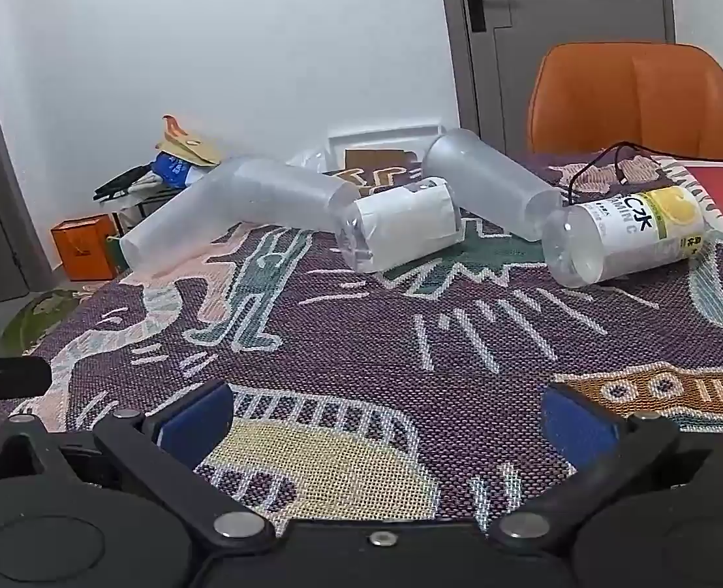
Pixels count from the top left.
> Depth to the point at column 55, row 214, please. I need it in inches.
around 90.4 in
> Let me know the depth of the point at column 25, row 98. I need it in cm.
around 194.6 cm
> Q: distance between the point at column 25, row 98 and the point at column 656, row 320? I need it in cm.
around 276.3 cm
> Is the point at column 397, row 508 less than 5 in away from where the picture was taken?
no
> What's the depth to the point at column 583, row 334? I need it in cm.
around 29.1 cm
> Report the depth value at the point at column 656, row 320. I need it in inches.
around 11.2 in
